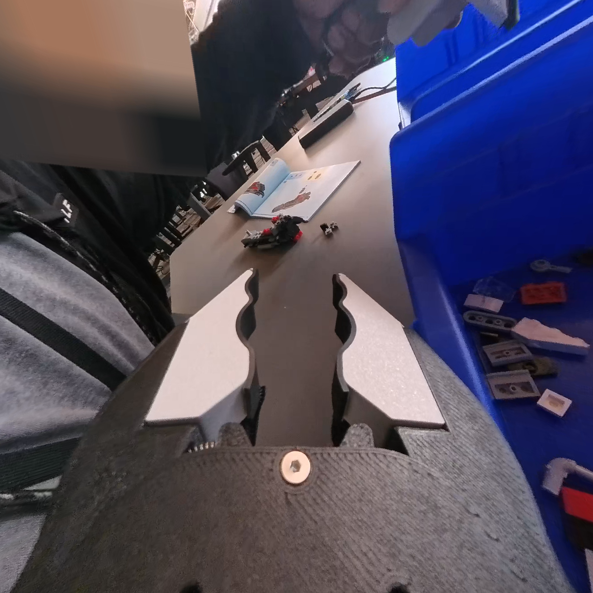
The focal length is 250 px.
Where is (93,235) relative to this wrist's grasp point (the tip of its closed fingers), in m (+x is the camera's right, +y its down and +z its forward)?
(-0.217, -0.051, 0.114)

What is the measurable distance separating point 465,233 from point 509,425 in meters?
0.097

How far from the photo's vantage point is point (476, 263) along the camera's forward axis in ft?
0.493

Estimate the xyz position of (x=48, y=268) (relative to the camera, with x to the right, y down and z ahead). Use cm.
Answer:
(-20.2, -2.3, 20.3)

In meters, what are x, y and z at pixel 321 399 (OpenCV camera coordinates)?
(0.017, 0.072, 0.173)

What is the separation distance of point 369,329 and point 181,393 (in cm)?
6.5

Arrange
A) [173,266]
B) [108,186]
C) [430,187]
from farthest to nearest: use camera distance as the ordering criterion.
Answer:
1. [173,266]
2. [108,186]
3. [430,187]

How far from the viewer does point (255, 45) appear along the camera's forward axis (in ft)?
0.809

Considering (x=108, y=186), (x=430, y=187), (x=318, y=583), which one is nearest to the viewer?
(x=318, y=583)

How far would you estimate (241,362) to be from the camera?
0.079 m

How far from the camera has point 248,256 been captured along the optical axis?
0.394 meters

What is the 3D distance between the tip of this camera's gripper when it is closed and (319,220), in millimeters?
200

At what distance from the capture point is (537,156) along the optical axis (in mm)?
109

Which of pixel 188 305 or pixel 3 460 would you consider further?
pixel 188 305

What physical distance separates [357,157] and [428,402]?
402 millimetres

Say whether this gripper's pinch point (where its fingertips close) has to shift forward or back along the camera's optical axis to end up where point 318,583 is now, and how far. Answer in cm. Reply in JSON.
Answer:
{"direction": "back", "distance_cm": 11.5}

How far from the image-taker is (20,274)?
180 millimetres

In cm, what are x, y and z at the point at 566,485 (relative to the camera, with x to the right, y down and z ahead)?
(10.1, 7.0, 9.3)

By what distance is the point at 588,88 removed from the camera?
9.2 cm

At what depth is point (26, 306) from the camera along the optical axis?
17.1 centimetres

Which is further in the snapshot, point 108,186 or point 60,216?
point 108,186

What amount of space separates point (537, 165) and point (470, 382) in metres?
0.104

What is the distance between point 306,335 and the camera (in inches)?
8.59

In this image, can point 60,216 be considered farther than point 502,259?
Yes

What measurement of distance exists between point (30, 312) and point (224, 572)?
22.0 centimetres

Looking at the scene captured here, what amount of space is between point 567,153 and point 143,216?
402 millimetres

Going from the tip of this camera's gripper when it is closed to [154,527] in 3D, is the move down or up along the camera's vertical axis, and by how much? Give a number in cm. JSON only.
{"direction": "down", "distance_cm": 5.4}
